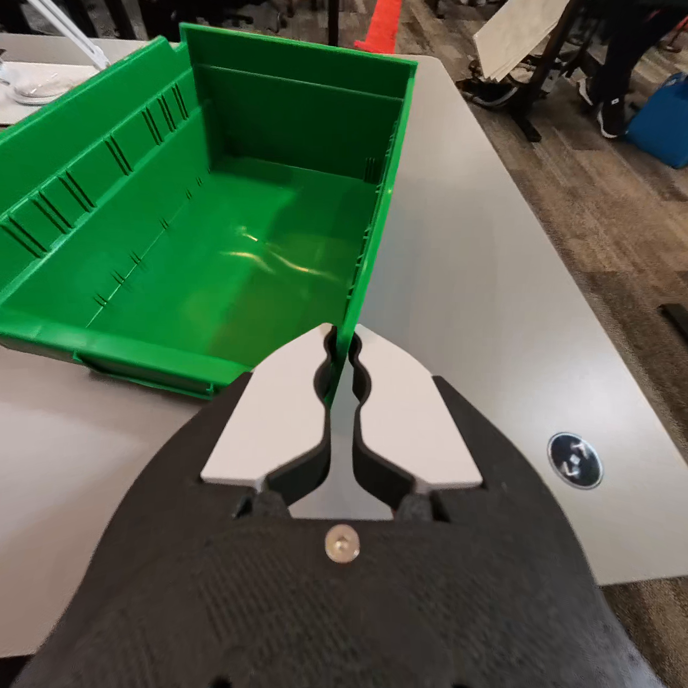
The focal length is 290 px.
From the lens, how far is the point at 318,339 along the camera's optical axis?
11.4cm

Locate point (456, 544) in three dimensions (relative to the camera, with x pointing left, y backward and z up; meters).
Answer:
(-0.020, -0.051, -0.035)

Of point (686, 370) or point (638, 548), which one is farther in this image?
point (686, 370)

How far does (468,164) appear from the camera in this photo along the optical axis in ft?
1.18

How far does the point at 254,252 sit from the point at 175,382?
151 mm

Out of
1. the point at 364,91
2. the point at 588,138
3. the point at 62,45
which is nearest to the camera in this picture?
the point at 364,91

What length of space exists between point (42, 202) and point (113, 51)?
506 mm

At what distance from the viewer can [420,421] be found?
80mm

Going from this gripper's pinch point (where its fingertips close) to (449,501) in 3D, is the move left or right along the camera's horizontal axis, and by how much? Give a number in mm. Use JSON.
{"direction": "right", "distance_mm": 23}

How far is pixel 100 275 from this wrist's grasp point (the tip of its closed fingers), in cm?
20.1

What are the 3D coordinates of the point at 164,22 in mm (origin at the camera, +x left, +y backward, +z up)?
(990, -1590, 1769)

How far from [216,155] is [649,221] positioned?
6.852 ft

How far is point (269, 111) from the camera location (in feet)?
0.94

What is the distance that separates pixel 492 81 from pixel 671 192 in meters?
1.27

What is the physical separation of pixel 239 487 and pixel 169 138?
0.31 m

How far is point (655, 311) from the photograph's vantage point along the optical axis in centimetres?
117.3

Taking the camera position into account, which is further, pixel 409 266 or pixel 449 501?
pixel 409 266

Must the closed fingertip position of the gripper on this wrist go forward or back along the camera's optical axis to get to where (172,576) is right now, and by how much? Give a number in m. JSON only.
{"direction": "back", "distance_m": 0.100}

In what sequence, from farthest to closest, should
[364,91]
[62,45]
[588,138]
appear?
[588,138] > [62,45] > [364,91]

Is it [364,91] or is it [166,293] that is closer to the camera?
[166,293]

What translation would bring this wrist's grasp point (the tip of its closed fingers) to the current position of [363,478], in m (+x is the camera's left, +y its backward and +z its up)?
(-0.005, 0.070, -0.042)

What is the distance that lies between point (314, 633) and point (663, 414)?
1413mm

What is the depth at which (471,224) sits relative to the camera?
30.3 cm

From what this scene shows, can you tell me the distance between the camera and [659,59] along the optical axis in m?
2.69

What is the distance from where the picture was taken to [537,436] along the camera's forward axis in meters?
0.20

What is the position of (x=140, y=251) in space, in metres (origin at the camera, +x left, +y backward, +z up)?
(0.174, -0.246, 0.079)

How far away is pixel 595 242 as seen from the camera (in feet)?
4.47
